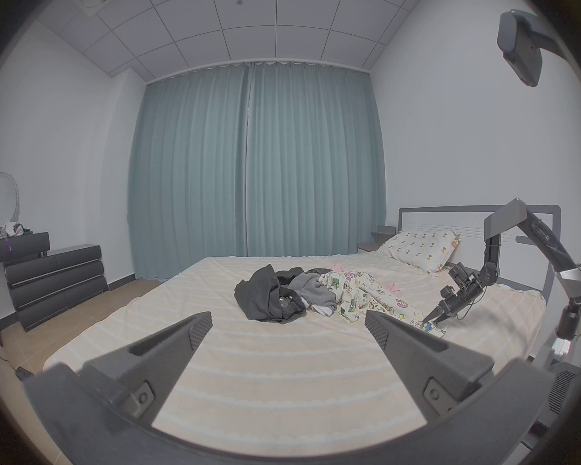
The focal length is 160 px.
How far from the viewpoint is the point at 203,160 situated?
1.644m

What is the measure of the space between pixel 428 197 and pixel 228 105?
2345 mm

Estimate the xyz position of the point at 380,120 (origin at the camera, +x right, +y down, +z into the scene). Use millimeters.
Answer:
(1167, -1439, 1708)

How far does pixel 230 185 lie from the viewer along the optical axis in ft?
5.555

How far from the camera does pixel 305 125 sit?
1.705m

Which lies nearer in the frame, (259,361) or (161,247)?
(259,361)

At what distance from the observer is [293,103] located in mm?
1668

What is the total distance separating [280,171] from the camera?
173.4cm

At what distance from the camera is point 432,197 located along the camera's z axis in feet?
3.726

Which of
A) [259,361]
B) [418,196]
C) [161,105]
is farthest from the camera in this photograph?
[161,105]

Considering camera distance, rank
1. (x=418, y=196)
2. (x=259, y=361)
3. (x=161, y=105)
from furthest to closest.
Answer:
(x=161, y=105)
(x=418, y=196)
(x=259, y=361)

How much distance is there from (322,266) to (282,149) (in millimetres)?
1319

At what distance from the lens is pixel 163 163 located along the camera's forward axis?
1.597 meters

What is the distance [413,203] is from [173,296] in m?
2.007

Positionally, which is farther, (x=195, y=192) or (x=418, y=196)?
(x=195, y=192)

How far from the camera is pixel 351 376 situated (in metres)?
0.290

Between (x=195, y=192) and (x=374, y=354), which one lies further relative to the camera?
(x=195, y=192)

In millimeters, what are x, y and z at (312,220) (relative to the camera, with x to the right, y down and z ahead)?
(239, -132, 1811)

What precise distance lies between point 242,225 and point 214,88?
71.58 inches

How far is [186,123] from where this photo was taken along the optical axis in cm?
157.4

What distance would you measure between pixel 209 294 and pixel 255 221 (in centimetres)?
113.0

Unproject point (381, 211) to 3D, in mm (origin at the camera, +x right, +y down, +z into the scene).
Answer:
(1131, -254, 1883)

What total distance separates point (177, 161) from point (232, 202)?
2.887 feet
